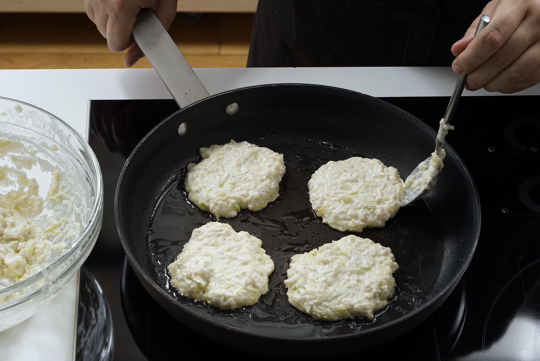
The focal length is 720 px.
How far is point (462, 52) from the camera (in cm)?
61.2
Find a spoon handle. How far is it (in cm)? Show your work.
Pixel: (462, 78)
Edges: (446, 122), (485, 15)
Size in the image = √((485 - 446)² + (122 - 15)²) = 114 px
Real size ≈ 9.6 cm
Depth = focal length × real size / size in the image = 720 × 9.6 / 114 = 60.6 cm
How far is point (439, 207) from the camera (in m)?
0.643
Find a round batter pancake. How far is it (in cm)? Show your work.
Pixel: (342, 279)
Edges: (288, 289), (397, 268)
Size in the image = √((397 - 288)² + (289 - 268)²) = 111 px
Real size ≈ 9.0 cm
Depth = focal length × real size / size in the image = 720 × 9.0 / 111 = 58.4 cm
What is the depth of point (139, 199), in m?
0.634
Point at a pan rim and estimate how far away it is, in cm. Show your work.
Pixel: (276, 337)
Edges: (117, 221), (479, 232)
Size in the image = √((479 - 117)² + (232 - 221)²) = 362 px
Real size ≈ 27.2 cm
Depth = focal length × real size / size in the image = 720 × 27.2 / 362 = 54.1 cm
